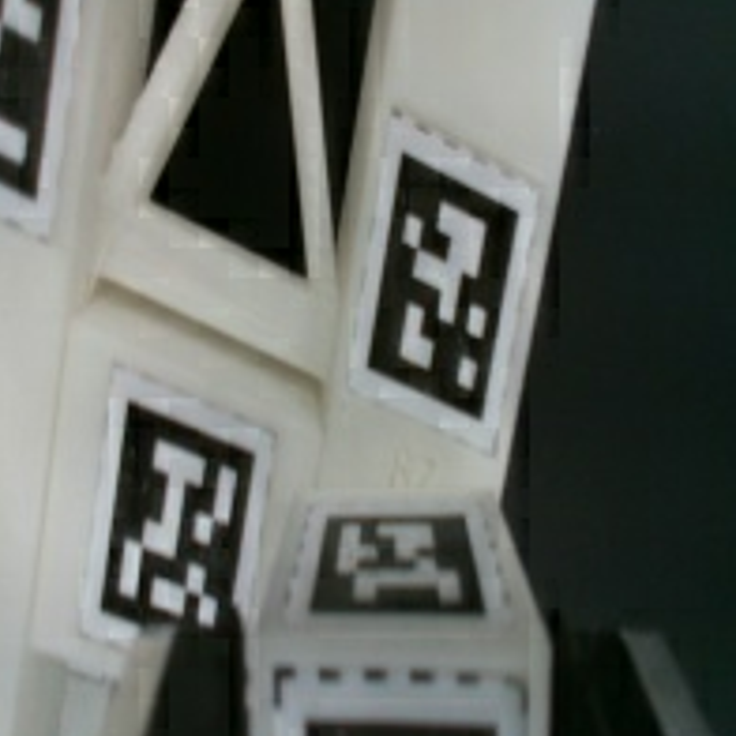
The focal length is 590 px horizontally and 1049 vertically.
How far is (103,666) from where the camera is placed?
0.305ft

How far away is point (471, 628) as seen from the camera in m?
0.06

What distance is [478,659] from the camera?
6.1cm

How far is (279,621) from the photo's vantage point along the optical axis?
6.3 centimetres

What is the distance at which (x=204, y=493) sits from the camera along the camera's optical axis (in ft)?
0.30

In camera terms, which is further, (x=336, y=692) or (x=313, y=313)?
(x=313, y=313)

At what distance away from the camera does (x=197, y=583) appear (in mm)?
94

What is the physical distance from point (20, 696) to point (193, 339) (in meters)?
0.04

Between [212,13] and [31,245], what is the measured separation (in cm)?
3.3

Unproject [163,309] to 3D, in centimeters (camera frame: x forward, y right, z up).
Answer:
(9.6, -3.3, 0.5)

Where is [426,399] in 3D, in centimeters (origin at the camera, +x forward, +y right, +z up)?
(9.6, 0.9, -0.3)

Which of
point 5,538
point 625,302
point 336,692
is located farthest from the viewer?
point 625,302

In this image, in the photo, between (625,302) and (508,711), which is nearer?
(508,711)

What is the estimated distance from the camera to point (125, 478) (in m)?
0.09

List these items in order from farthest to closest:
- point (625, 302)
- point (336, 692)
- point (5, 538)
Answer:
point (625, 302) > point (5, 538) > point (336, 692)

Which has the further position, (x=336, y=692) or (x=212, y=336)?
(x=212, y=336)

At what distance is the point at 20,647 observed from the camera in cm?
9.1

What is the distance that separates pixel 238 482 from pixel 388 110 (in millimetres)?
40

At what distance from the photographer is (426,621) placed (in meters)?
0.06

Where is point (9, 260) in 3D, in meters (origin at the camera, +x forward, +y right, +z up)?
(0.084, -0.051, 0.009)
